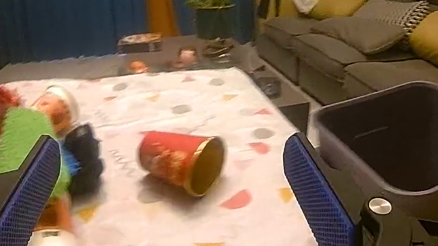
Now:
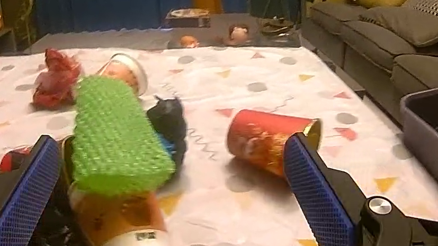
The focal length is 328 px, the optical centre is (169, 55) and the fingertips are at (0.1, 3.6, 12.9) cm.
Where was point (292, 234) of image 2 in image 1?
[191, 238]
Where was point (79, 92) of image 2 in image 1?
[4, 122]
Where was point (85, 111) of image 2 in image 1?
[6, 138]
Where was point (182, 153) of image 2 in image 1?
[98, 171]
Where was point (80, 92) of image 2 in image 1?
[4, 122]
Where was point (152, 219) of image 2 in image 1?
[59, 222]
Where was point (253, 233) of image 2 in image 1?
[156, 237]
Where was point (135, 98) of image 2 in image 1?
[55, 125]
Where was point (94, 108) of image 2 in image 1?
[13, 136]
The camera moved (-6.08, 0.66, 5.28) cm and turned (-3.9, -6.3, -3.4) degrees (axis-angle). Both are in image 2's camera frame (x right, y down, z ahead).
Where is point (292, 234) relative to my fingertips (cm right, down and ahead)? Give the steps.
Same point in image 1: (191, 238)
Lens distortion: too large to triangulate
Estimated depth ≈ 22.9 cm
Right of the camera ≈ 10.2 cm
Down from the camera ≈ 14.9 cm
From the fingertips = (right, down, depth) - fingertips = (10.2, 14.9, 22.9) - (0.1, 3.6, 12.9) = (10.1, 11.3, 10.0) cm
Would closing now pinch that exact spot? no
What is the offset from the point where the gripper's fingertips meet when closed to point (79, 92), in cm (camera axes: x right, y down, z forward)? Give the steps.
Same point in image 1: (4, 122)
Lens distortion: too large to triangulate
Estimated depth ≈ 26.2 cm
Right of the camera ≈ -7.4 cm
Down from the camera ≈ 3.1 cm
From the fingertips = (right, down, depth) - fingertips = (-7.4, 3.1, 26.2) - (0.1, 3.6, 12.9) = (-7.5, -0.5, 13.3) cm
Would closing now pinch that exact spot? no
